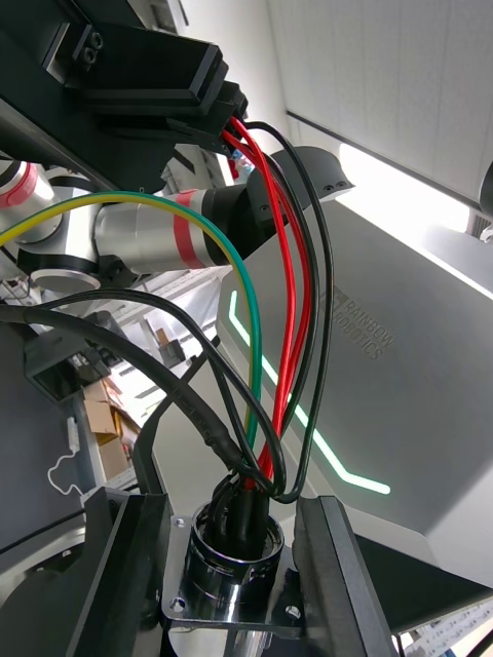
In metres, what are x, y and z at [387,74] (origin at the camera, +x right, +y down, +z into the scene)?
(0.864, -1.514, 2.381)

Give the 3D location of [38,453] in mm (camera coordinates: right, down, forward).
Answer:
(-1157, 715, 2262)

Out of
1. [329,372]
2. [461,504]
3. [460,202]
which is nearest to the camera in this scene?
[461,504]

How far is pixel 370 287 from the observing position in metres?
0.241

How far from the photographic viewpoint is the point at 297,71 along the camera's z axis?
3.089 meters

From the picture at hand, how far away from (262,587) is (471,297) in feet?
0.560

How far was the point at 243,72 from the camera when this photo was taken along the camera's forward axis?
2.957 meters

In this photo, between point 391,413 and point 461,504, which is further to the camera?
point 391,413

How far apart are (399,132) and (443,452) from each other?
285.7 cm

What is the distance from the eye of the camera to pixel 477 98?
195.1 cm

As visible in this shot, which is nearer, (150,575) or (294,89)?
(150,575)

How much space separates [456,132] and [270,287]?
95.01 inches

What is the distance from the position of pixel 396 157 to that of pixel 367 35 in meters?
0.739

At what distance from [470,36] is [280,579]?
2467 mm

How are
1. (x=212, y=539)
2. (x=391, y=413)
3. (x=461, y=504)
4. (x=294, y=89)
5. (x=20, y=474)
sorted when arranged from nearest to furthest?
(x=212, y=539) < (x=461, y=504) < (x=391, y=413) < (x=20, y=474) < (x=294, y=89)

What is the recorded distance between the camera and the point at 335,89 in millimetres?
2863

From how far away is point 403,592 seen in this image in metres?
0.189

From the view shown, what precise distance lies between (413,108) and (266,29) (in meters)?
1.305

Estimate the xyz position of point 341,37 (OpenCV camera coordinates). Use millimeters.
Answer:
(626, -1848, 2534)

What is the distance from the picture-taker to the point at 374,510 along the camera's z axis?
0.579 feet

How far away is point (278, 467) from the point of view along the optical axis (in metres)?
0.101

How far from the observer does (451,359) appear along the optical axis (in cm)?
18.7

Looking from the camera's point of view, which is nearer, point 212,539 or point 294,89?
point 212,539
